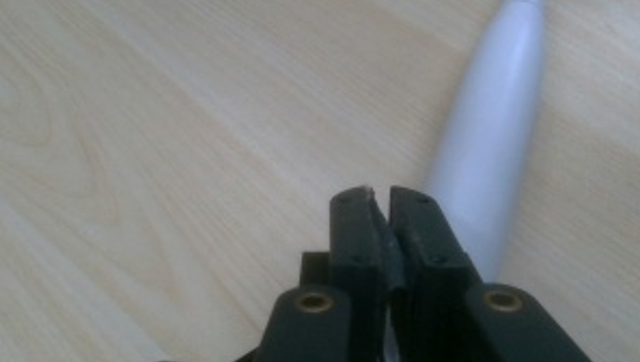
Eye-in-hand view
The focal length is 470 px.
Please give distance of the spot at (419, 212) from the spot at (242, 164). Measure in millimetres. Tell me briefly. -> Straight line: 79 mm.
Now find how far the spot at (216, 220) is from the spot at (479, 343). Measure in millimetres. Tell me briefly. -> Just about 100 mm.
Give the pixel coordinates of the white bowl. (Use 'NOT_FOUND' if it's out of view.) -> NOT_FOUND
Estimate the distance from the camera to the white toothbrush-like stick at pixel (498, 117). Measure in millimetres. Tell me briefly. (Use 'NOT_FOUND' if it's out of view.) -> Depth: 148 mm.
